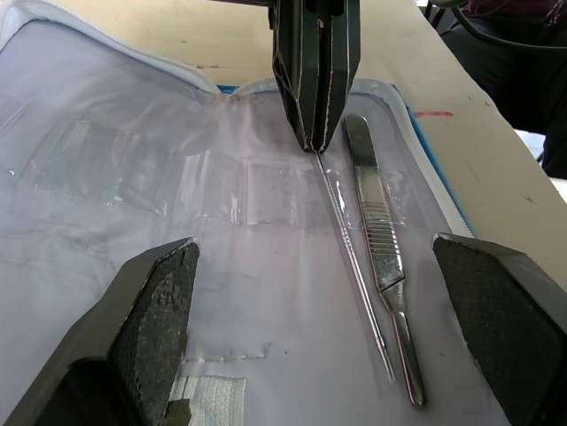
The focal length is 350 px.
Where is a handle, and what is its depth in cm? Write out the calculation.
Pixel: (414, 382)
Endpoints: (396, 312), (420, 405)
Size in the image = √((420 - 396)² + (405 - 312)²) = 96 px
Real size ≈ 2.2 cm
Depth = focal length · real size / size in the image = 350 · 2.2 / 96 = 8.0 cm
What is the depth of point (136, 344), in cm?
6.1
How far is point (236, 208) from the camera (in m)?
0.112
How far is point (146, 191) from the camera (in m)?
0.112
